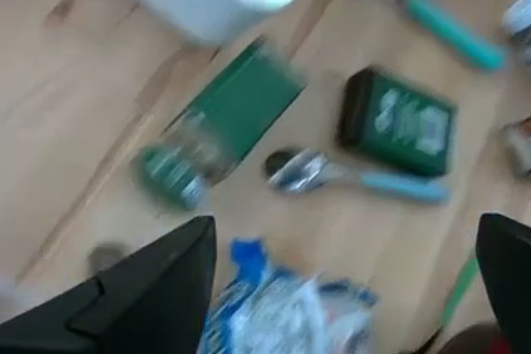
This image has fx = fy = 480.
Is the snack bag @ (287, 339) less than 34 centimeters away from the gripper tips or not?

yes

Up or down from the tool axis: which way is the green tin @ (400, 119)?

Down.

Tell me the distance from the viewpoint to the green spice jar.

Approximately 25.9 centimeters.

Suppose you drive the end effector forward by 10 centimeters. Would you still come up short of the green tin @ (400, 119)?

yes

